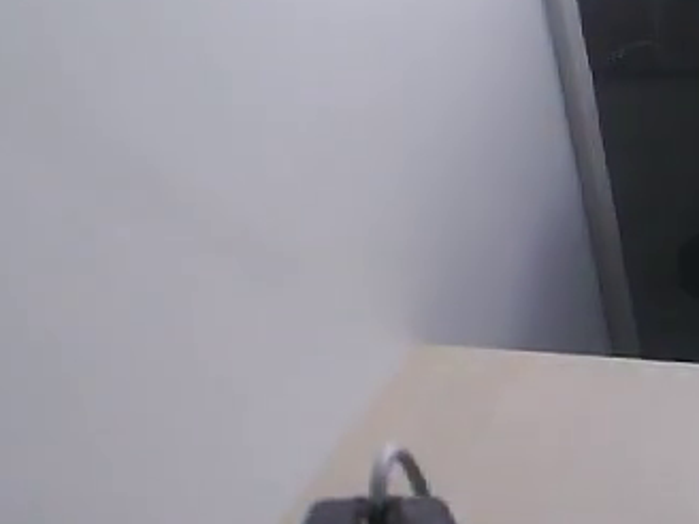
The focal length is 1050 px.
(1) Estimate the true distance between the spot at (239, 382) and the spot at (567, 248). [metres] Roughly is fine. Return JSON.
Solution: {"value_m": 0.81}
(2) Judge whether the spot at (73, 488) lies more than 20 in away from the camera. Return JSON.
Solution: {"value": true}
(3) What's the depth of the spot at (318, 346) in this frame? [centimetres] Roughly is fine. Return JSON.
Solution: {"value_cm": 107}
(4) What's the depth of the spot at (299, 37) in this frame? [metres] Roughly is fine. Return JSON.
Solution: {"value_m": 1.02}
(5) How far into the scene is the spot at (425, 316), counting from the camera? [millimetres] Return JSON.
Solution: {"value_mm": 1252}
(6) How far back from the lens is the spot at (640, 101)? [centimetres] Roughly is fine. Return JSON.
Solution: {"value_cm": 368}
